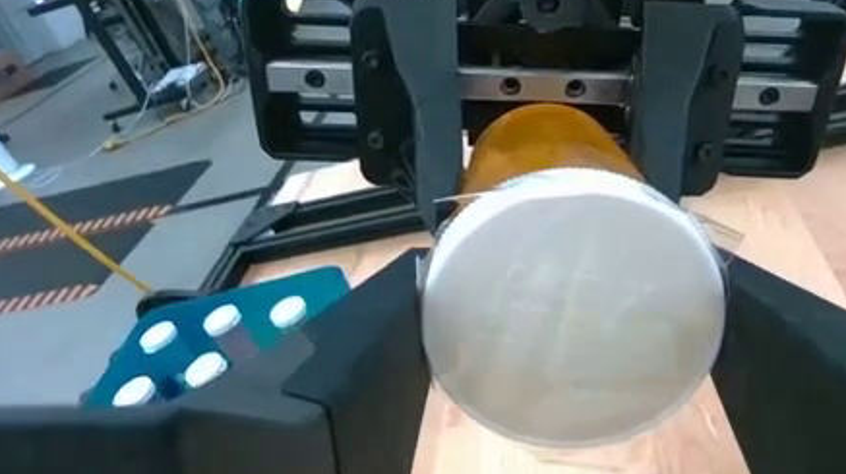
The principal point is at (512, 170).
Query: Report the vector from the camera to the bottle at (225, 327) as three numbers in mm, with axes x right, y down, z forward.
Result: (-221, 122, 481)
